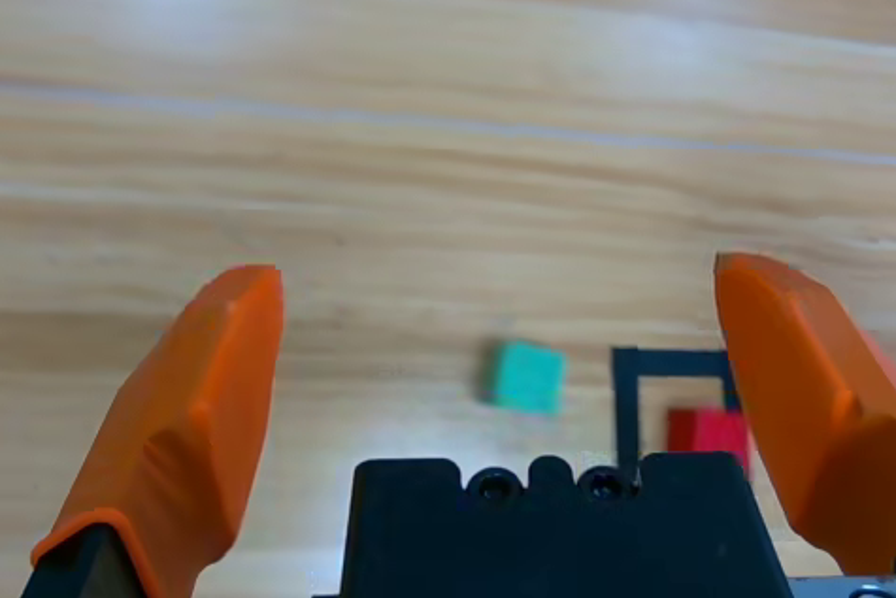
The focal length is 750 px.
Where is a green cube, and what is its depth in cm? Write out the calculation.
Position in the image: (529, 372)
Edge pixels: (495, 372), (562, 382)
Size in pixels = √((562 − 495)² + (382 − 372)²) = 68 px
True size ≈ 4.2 cm
Distance from the camera = focal length × true size / size in pixels = 750 × 4.2 / 68 = 46.3 cm
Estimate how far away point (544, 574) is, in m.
0.07
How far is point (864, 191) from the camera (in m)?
0.57
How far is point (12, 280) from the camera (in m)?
0.45
